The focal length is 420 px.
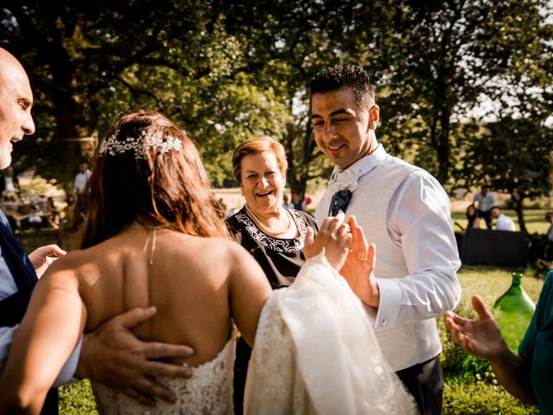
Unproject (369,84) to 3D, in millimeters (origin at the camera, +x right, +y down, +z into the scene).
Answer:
(581, -770, 2611)

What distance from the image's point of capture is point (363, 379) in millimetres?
1551

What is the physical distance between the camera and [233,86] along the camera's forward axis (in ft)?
43.8

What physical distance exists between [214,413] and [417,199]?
1389 mm

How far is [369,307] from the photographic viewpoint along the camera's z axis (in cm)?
201

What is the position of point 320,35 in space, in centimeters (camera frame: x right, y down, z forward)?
(145, -572, 1387)

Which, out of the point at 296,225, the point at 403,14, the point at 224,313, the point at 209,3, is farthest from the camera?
the point at 403,14

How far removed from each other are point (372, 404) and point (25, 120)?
2.11 metres

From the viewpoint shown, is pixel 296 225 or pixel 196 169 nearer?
pixel 196 169

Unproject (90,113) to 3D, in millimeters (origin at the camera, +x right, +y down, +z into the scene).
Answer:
(-5945, -2993, 13336)

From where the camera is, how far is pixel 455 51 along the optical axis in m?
13.5

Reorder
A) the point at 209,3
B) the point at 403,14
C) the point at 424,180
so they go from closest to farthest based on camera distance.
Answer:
the point at 424,180
the point at 209,3
the point at 403,14

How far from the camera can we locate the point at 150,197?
63.7 inches

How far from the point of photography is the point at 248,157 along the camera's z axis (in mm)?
3650

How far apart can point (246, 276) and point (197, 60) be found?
33.3 feet

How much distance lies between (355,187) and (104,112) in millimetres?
12272

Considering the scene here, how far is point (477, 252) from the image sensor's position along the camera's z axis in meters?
11.8

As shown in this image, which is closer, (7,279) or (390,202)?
(7,279)

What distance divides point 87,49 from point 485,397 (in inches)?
492

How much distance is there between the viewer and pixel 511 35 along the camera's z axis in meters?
12.8

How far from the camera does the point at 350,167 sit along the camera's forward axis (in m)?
2.58

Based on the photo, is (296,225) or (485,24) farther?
(485,24)

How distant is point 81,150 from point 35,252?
11.2 meters
